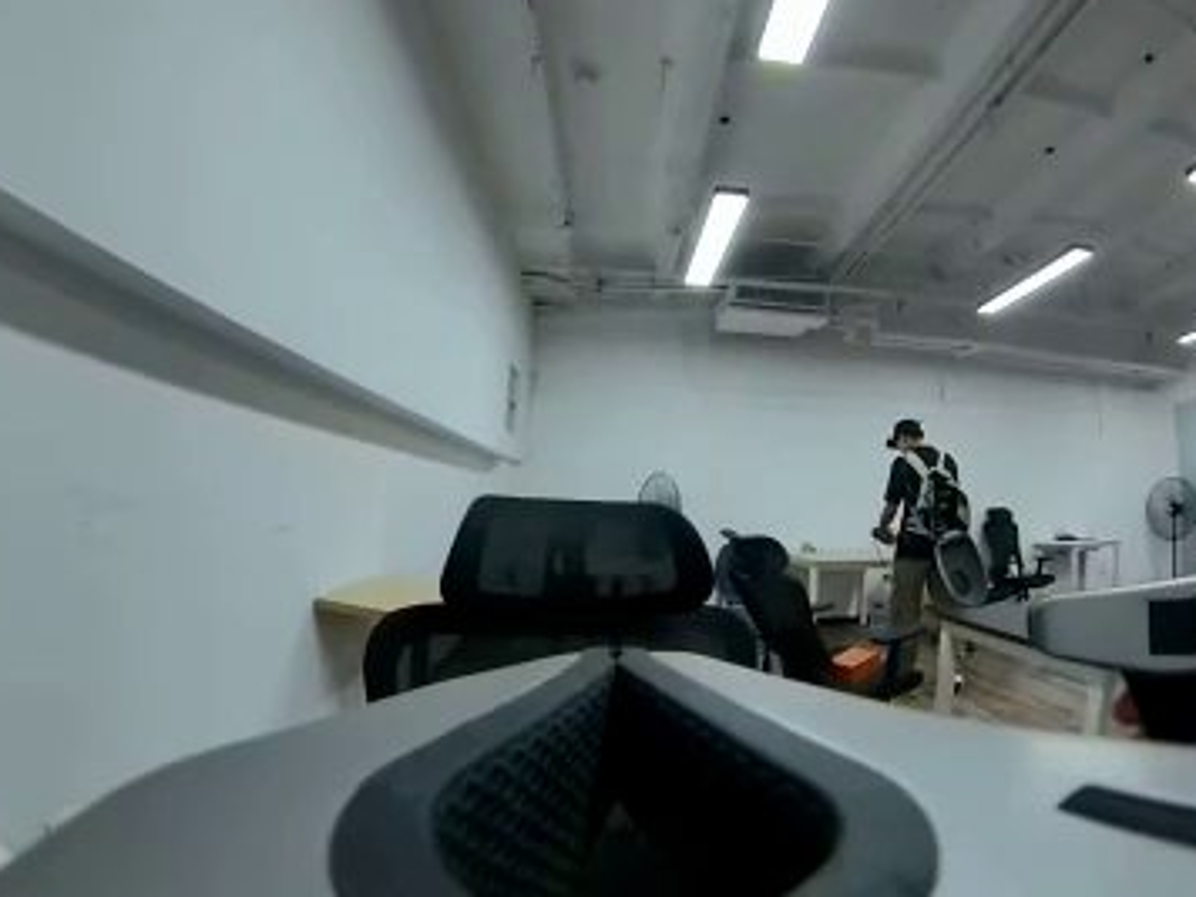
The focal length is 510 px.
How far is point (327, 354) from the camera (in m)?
1.39
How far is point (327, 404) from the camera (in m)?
1.62
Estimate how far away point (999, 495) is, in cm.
426.3
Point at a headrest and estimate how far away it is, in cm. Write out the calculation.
Position in the image: (582, 552)
Opposite edges: (573, 624), (580, 500)
Size in pixels = √((580 - 573)² + (624 - 500)²) = 124 px
True size ≈ 16.8 cm
Distance from the camera = focal length · true size / size in pixels = 510 · 16.8 / 124 = 69.1 cm
